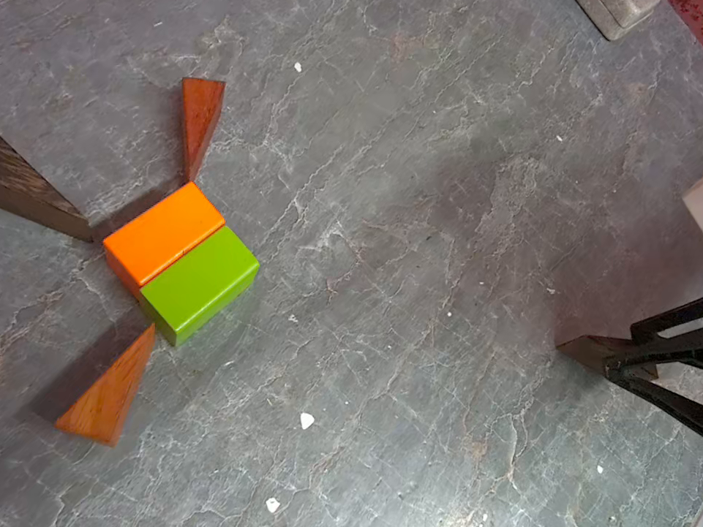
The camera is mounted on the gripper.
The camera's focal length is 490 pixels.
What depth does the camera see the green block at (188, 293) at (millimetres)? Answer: In camera coordinates, the green block at (188, 293) has a depth of 263 mm.
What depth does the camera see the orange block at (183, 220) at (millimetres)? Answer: In camera coordinates, the orange block at (183, 220) has a depth of 272 mm.
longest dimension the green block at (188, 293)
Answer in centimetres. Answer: End to end, the green block at (188, 293) spans about 6.4 cm.
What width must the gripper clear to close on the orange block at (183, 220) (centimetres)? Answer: The real-world width of the orange block at (183, 220) is close to 3.0 cm.
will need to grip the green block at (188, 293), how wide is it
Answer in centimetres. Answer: The green block at (188, 293) has a width of 3.3 cm.
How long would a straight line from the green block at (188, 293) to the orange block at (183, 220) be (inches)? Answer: In the real scene, the green block at (188, 293) and the orange block at (183, 220) are separated by 1.6 in, point to point.
